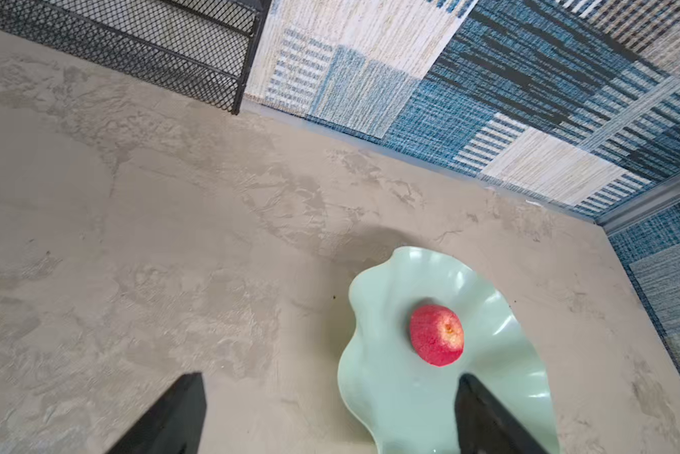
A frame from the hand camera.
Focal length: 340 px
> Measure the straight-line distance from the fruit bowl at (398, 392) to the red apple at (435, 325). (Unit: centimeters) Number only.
7.1
